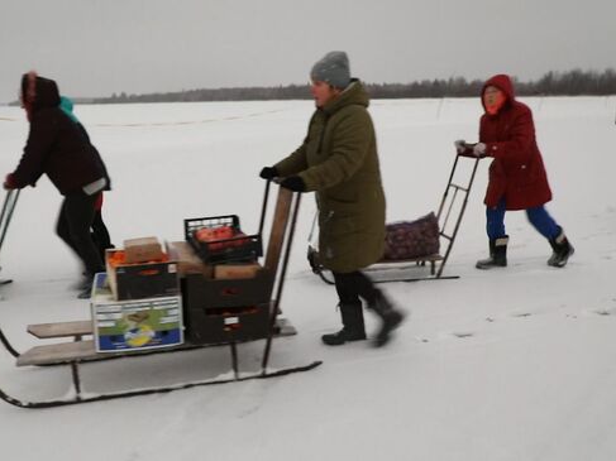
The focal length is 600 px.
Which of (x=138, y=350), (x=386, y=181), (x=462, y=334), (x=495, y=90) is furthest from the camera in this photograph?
(x=386, y=181)

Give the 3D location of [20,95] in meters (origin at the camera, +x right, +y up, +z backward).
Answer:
(-2.33, 1.10, -4.75)

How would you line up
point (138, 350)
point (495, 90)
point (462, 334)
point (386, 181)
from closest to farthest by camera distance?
point (138, 350) → point (462, 334) → point (495, 90) → point (386, 181)

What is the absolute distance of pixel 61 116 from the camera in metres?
4.78

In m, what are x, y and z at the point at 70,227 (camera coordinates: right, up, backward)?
(-2.05, 0.02, -5.05)

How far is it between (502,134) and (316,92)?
2615mm

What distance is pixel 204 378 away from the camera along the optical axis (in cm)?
380

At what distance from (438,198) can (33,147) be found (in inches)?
266

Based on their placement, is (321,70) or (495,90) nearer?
(321,70)

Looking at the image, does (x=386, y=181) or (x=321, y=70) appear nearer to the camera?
(x=321, y=70)

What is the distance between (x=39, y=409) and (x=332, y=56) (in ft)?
8.99

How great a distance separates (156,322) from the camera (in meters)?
3.41

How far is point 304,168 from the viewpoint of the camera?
14.0ft

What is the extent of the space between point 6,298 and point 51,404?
236cm

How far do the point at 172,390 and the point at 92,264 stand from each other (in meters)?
2.03

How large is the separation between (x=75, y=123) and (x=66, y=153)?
0.95 ft

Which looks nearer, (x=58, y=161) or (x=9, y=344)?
(x=9, y=344)

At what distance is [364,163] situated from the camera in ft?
12.7

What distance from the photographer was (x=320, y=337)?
448 cm

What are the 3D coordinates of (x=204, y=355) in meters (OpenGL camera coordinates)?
(-0.72, -0.87, -4.13)

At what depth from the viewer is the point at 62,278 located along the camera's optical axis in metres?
5.94

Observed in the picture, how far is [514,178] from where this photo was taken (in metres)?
5.86

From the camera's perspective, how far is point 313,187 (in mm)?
3452
